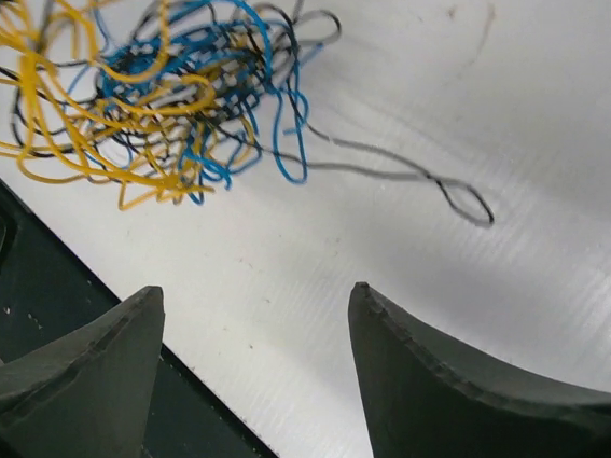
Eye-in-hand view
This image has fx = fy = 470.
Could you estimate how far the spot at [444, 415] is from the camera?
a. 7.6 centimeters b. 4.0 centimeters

a

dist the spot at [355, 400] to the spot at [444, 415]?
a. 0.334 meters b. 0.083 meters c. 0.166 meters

c

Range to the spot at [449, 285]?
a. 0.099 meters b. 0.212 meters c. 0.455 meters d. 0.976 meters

b

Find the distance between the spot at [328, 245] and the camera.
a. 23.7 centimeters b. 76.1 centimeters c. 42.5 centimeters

a

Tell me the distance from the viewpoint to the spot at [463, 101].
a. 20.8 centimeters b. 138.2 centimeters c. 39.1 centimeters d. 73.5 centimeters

a

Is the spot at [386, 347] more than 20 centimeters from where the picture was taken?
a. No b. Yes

a

